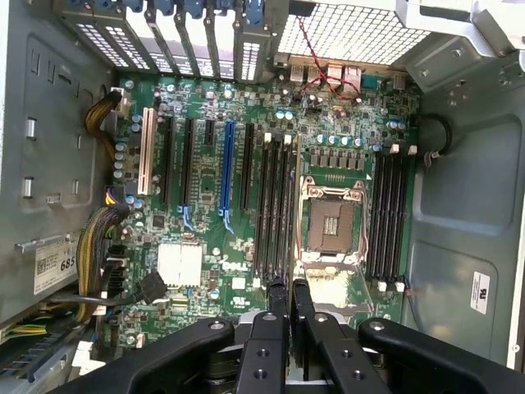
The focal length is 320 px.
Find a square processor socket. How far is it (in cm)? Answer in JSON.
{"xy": [330, 229], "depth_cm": 35.0}
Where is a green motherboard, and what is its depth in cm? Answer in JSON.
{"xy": [239, 186], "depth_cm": 34.1}
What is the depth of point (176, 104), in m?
0.333
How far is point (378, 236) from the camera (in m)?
0.353
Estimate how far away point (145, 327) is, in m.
0.340
